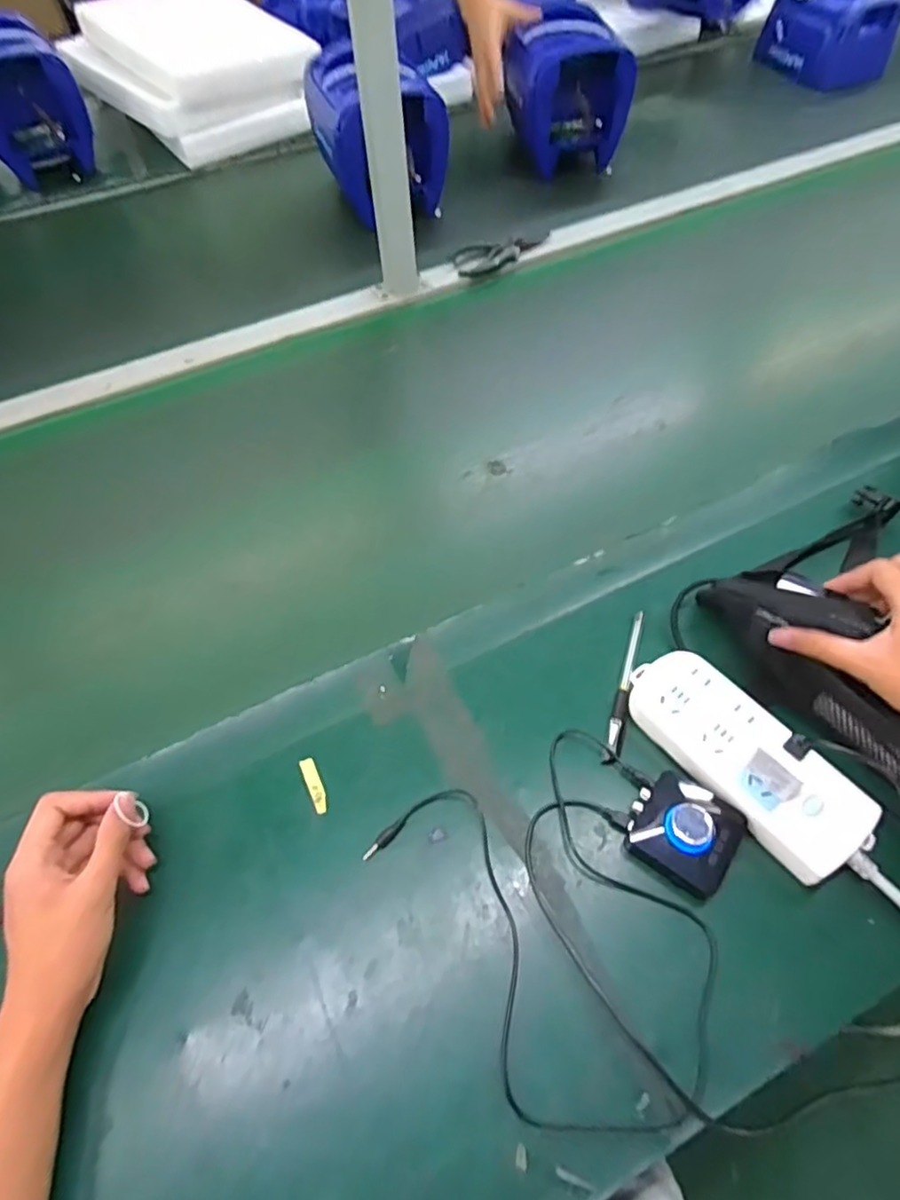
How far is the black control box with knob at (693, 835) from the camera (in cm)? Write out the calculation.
Opposite edges: (634, 802), (732, 862)
Actual size across the line of sight ≈ 8.3 cm
Size in the image = √((732 - 634)² + (862 - 802)²) = 115 px
Focal length ≈ 620 px
Depth = focal length × actual size / size in the image = 620 × 8.3 / 115 = 44.7 cm
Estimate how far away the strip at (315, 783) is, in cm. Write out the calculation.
Opposite edges: (303, 758), (325, 814)
Actual size across the line of sight ≈ 4.8 cm
Size in the image = √((325 - 303)² + (814 - 758)²) = 60 px
Depth = focal length × actual size / size in the image = 620 × 4.8 / 60 = 49.6 cm
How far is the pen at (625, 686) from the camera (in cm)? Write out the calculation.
Opposite edges: (641, 611), (611, 756)
Actual size across the line of sight ≈ 12.5 cm
Size in the image = √((641 - 611)² + (756 - 611)²) = 148 px
Depth = focal length × actual size / size in the image = 620 × 12.5 / 148 = 52.4 cm
